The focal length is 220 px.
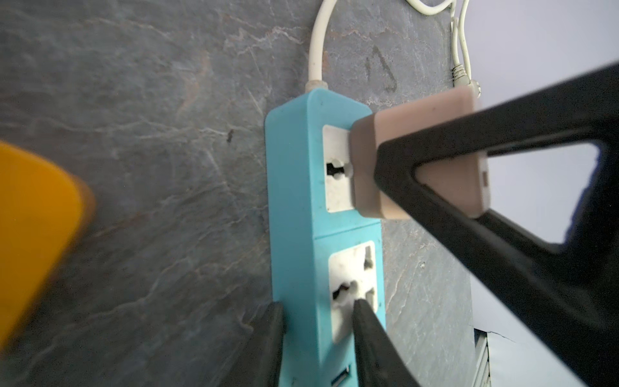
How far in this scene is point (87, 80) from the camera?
0.211 feet

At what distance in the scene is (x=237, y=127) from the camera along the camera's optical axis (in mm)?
95

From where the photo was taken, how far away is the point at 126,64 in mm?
71

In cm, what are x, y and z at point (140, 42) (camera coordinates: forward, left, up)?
(7.3, 5.8, 4.6)

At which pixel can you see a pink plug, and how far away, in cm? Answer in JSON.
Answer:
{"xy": [450, 183], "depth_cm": 6.8}

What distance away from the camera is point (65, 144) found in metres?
0.061

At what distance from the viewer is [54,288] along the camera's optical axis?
0.059 m

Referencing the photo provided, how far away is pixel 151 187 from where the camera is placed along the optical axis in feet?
0.243

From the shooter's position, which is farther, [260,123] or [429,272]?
[429,272]

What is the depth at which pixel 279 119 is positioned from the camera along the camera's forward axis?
94 mm

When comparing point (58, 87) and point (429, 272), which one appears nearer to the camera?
point (58, 87)

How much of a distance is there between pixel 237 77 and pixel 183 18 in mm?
25

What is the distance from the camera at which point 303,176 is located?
0.277 feet

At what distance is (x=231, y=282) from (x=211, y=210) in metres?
0.030

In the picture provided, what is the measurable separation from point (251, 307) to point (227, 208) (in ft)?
0.139

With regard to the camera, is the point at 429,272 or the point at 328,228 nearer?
the point at 328,228

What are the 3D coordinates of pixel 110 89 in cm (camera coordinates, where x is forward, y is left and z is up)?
(6.8, 6.3, 2.9)

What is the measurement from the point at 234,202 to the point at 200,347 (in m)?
0.053
